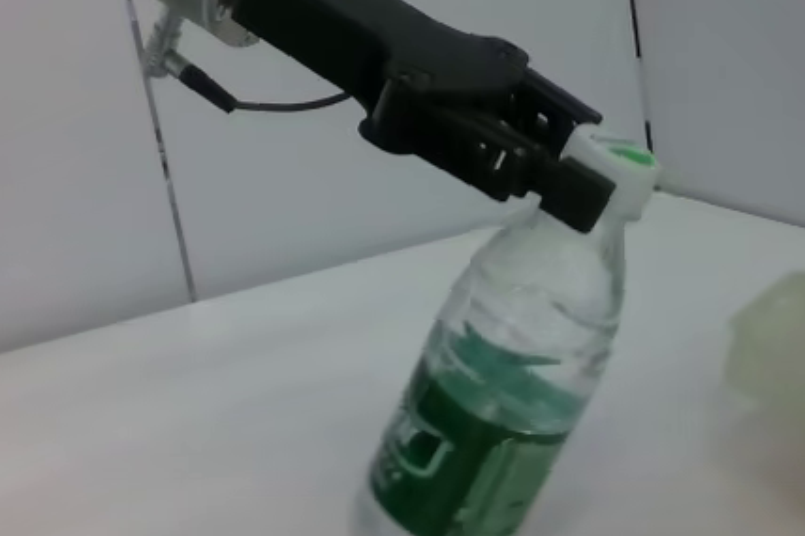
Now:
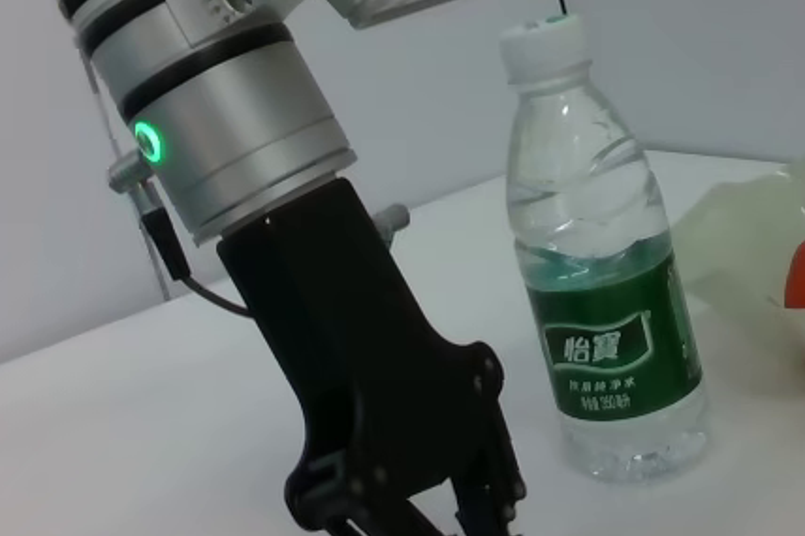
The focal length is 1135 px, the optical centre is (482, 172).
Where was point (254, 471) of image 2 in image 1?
[253, 524]
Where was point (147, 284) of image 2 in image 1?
[174, 278]
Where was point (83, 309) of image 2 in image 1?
[101, 301]
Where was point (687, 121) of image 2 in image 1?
[753, 180]
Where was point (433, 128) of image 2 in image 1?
hidden
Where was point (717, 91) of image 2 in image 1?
[791, 154]
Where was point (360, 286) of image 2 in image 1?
moved
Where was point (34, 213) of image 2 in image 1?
[63, 197]
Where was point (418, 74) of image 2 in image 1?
hidden
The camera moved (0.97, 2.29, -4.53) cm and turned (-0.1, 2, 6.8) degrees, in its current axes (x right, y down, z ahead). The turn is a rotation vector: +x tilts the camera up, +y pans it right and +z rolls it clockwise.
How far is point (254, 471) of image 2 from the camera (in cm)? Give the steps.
In image 1: (253, 524)
Lens distortion: small
Corrected for the turn = (253, 524) rotated by (0.1, -2, -6.8) degrees = (255, 551)
Shift in y = 551 − 471 = 80 px
Pixels from centre = 551 − 172 = 379 px
Depth = (focal length × move down − pixels from centre × move ahead) / shift = (1135 × 2.29 − 379 × (-4.53)) / 80 = (2599.15 − (-1716.87)) / 80 = 4316.02 / 80 = 54.0 cm
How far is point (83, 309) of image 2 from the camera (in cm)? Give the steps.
In image 1: (101, 301)
Lens distortion: small
Corrected for the turn = (101, 301) rotated by (0.1, -2, -6.8) degrees = (75, 348)
Shift in y = 348 − 309 = 39 px
Pixels from centre = 348 − 172 = 176 px
Depth = (focal length × move down − pixels from centre × move ahead) / shift = (1135 × 2.29 − 176 × (-4.53)) / 39 = (2599.15 − (-797.28)) / 39 = 3396.43 / 39 = 87.1 cm
